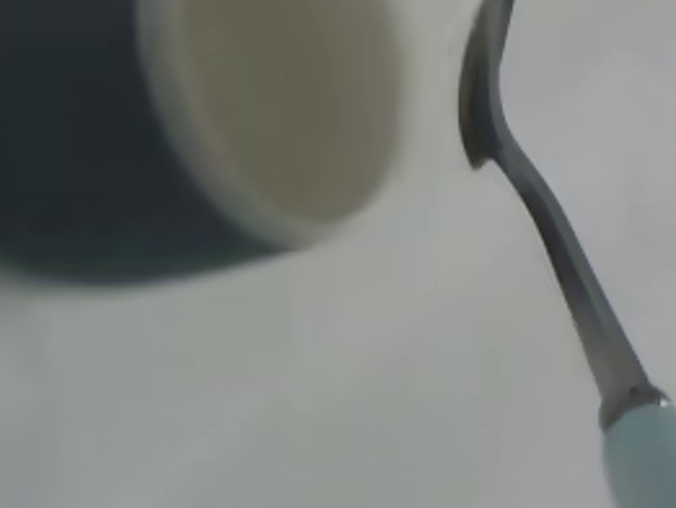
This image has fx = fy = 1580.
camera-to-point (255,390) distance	0.45 m
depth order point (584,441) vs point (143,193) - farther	point (584,441)
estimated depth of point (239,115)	0.31 m
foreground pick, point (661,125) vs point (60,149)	point (60,149)
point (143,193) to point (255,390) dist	0.15 m
